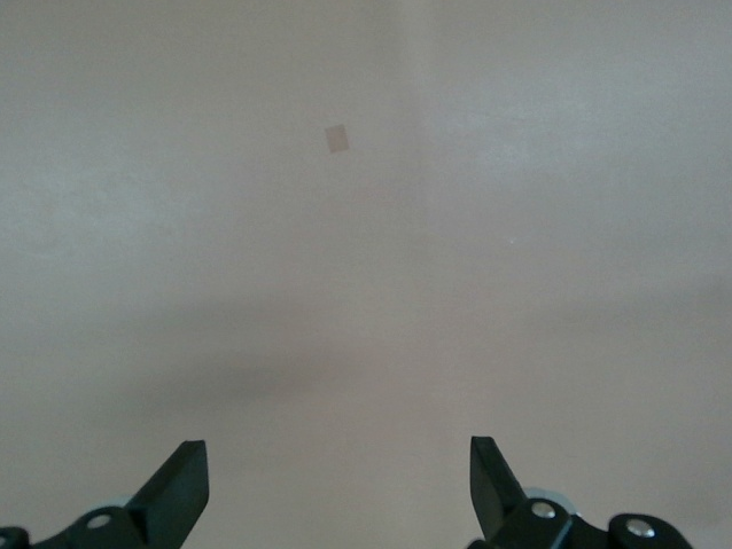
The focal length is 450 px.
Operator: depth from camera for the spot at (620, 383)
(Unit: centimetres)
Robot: Its depth is about 57.3 cm.
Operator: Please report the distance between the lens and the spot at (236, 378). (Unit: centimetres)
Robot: About 57.3 cm.
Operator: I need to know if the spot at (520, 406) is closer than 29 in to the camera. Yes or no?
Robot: yes
